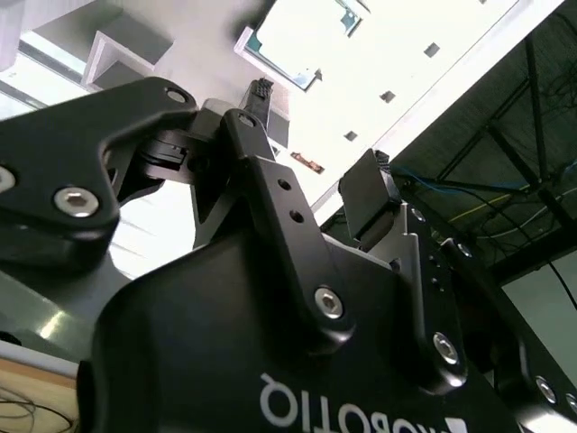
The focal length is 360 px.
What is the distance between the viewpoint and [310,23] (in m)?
0.213

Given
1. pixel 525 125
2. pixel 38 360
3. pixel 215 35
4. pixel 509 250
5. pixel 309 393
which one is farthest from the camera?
pixel 509 250

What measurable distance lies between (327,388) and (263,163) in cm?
5.6

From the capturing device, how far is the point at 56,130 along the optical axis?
0.073 meters

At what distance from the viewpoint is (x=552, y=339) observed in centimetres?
103.4

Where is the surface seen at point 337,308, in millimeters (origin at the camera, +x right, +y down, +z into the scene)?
(10, 18, 71)

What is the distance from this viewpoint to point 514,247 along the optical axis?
151.5 cm

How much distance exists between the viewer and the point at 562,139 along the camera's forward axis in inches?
46.49

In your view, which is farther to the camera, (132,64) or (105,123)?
(132,64)

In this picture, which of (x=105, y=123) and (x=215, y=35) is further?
(x=215, y=35)

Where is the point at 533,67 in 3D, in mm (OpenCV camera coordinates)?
(658, -395, 940)

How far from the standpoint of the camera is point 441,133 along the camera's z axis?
1.156 meters

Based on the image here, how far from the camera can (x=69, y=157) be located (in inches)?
2.75

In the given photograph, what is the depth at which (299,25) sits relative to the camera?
21.5cm

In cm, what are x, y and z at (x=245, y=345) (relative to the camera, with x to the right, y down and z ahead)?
(-0.7, 2.3, 6.3)

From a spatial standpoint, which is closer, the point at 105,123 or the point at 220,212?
the point at 105,123

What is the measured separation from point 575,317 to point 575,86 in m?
0.684

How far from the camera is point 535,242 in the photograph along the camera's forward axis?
58.78 inches

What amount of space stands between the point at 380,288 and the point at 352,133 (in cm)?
20.6

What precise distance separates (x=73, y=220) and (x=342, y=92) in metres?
0.228

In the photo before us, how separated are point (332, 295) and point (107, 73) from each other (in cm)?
22.7

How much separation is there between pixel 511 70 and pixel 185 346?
4.067 ft

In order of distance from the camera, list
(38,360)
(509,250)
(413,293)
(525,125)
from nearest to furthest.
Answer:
1. (413,293)
2. (38,360)
3. (525,125)
4. (509,250)
